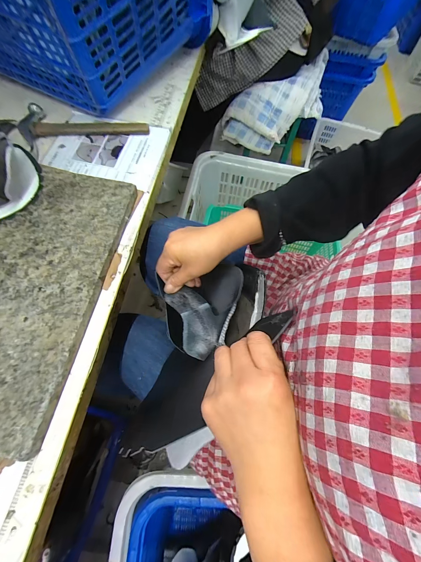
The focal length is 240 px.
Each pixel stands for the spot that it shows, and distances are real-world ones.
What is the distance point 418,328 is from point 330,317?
0.168ft

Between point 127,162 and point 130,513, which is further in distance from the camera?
point 130,513

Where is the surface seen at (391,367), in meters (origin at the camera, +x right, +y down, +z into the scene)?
(0.106, 0.050, 0.140)

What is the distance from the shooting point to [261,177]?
1.022 m

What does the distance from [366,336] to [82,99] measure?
632 mm

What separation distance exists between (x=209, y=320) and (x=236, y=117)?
104.4 cm

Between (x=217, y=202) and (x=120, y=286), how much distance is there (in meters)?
0.928

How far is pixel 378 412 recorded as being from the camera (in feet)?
0.438

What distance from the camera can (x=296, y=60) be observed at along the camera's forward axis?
0.954m

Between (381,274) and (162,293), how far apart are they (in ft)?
0.934

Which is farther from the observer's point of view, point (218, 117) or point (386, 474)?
point (218, 117)

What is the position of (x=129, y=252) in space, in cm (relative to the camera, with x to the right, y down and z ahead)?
(-13.2, -4.6, 39.1)

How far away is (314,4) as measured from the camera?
2.673 feet

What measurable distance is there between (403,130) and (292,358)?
0.280 m

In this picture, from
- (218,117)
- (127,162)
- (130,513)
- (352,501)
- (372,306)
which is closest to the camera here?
(352,501)

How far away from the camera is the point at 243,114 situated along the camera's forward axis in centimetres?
102.3

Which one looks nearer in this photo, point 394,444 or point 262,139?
point 394,444

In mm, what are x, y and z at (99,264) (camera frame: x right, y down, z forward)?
(-161, -24, 351)

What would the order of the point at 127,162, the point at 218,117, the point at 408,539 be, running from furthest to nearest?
the point at 218,117, the point at 127,162, the point at 408,539

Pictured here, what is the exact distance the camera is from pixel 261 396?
0.625ft

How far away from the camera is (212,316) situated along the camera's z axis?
1.081 ft

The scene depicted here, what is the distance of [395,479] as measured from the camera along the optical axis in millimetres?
114

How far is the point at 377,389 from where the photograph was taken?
140mm
